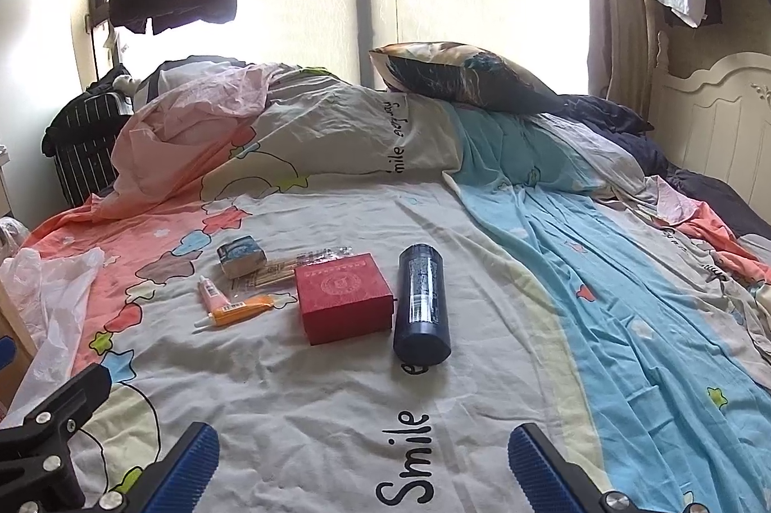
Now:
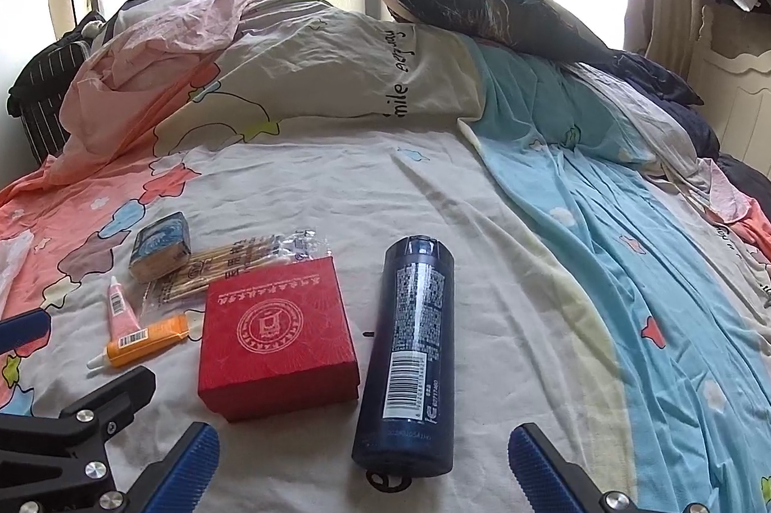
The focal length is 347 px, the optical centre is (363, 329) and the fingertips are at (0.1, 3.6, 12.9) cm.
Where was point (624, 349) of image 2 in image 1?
[560, 301]
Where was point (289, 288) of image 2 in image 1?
[348, 267]
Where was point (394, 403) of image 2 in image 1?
[415, 315]
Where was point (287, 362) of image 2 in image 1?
[354, 297]
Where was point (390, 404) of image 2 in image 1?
[413, 316]
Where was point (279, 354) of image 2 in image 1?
[349, 294]
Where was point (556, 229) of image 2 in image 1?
[513, 239]
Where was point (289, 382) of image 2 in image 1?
[354, 311]
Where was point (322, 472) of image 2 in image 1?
[375, 364]
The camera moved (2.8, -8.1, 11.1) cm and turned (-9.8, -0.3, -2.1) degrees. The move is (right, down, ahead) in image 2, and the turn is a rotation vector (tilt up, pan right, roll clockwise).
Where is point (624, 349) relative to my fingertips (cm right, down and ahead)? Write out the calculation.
Same point in image 1: (560, 301)
Lens distortion: too large to triangulate
Depth by eye ≈ 16.8 cm
Right of the camera ≈ 16.0 cm
Down from the camera ≈ 1.2 cm
Offset = (right, down, depth) − fingertips = (16.0, 1.2, 16.8) − (0.1, 3.6, 12.9) = (15.9, -2.4, 3.9) cm
Between the fingers? no
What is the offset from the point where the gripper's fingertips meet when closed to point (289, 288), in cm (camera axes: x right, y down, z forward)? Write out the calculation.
Same point in image 1: (348, 267)
Lens distortion: small
Corrected for the turn = (348, 267) rotated by (9.8, 0.3, 2.1) degrees = (353, 203)
Parallax in y = 203 − 288 = -85 px
Pixels from centre = 203 − 329 = -126 px
Depth = (focal length × move down − pixels from centre × move ahead) ÷ parallax = (347 × (-8.1) − (-126) × 11.1) ÷ (-85) = (-2810.7 − (-1398.6)) ÷ (-85) = -1412.1 ÷ (-85) = 16.6 cm
Right of the camera = (x − centre x) × depth ÷ focal length = (289 − 363) × 16.6 ÷ 347 = -3.5 cm
Down from the camera = (y − centre y) × depth ÷ focal length = (288 − 329) × 16.6 ÷ 347 = -2.0 cm
Offset = (right, down, depth) − fingertips = (-3.5, -2.0, 16.6) − (0.1, 3.6, 12.9) = (-3.6, -5.6, 3.7) cm
Between the fingers? no
